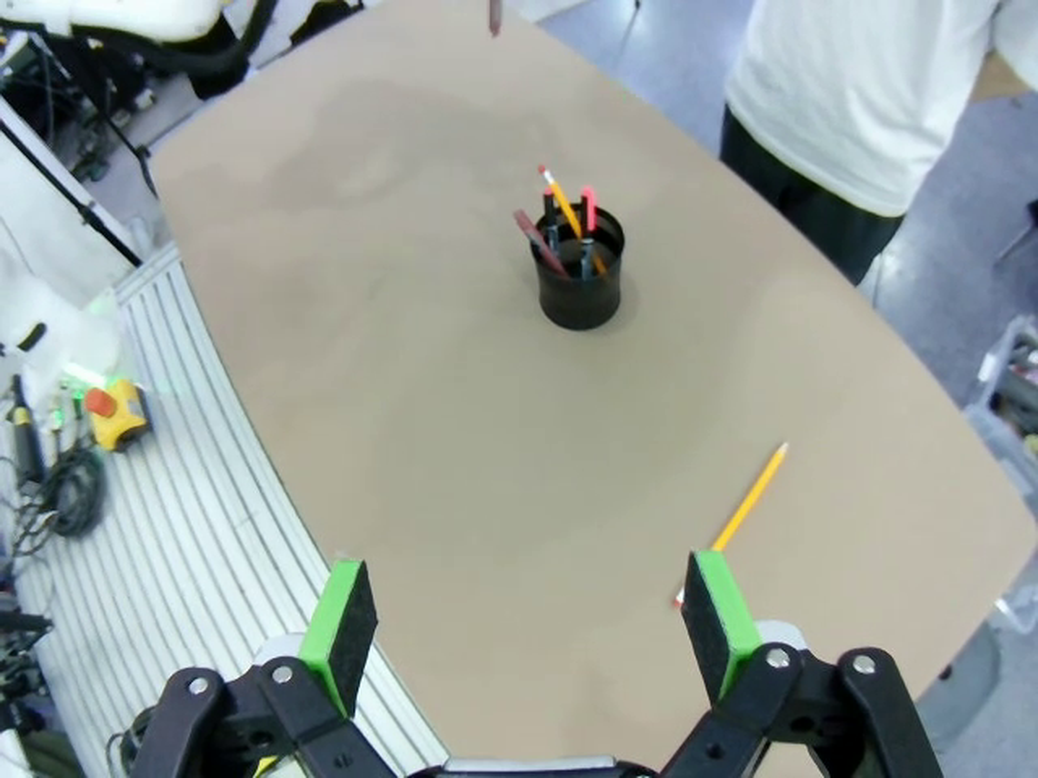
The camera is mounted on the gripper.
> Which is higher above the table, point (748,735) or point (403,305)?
point (748,735)
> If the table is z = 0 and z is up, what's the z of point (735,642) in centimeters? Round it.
41 centimetres
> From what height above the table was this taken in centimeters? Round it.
53 centimetres
